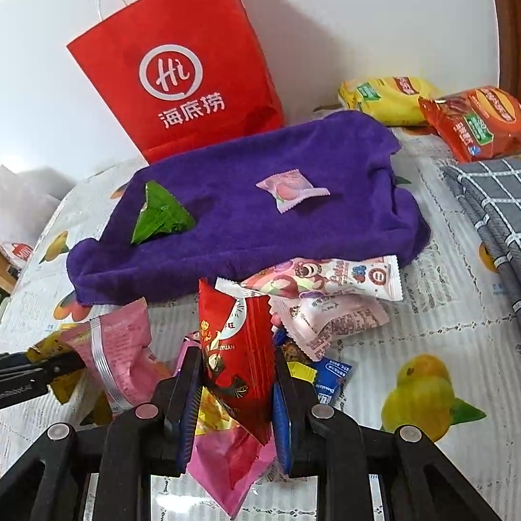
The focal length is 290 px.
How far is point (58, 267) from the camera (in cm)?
40.8
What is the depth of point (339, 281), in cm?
19.0
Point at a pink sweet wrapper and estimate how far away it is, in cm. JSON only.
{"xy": [290, 188], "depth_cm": 27.3}
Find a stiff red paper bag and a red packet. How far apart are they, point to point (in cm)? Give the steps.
Stiff red paper bag: pixel (177, 63), depth ~ 29.1 cm
Red packet: pixel (235, 329), depth ~ 9.9 cm
Offset in the image plane ~ 30.1 cm
Depth offset = 29.1 - 9.9 = 19.2 cm
Distance = sqrt(offset in the image plane**2 + depth offset**2) = sqrt(30.1**2 + 19.2**2) = 35.7 cm
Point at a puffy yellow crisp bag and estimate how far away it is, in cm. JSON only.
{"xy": [388, 100], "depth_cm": 30.5}
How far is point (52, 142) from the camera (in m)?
0.505
